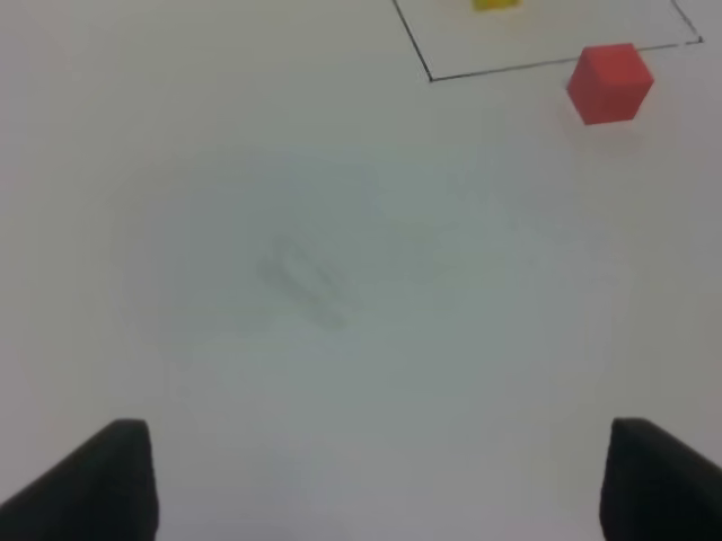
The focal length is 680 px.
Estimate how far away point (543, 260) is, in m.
0.402
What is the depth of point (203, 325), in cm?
36.3
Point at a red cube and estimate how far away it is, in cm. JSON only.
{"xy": [609, 82], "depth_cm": 43.7}
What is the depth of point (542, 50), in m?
0.498
